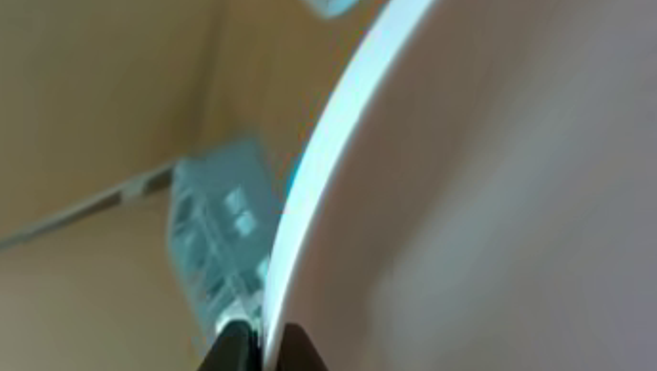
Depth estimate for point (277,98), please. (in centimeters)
I'd estimate 69.9 cm.
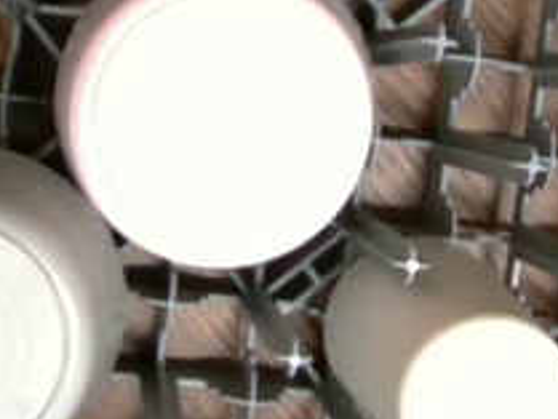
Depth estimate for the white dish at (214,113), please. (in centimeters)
I'd estimate 27.5 cm.
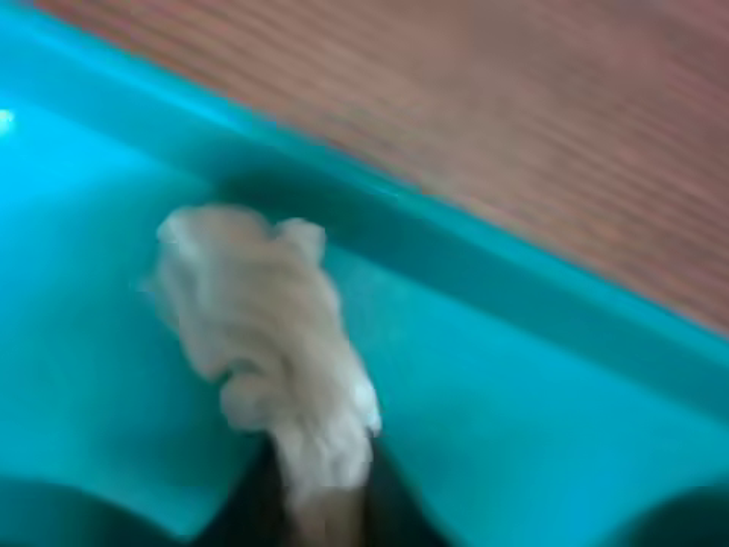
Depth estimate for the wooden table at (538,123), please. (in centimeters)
I'd estimate 13.4 cm.
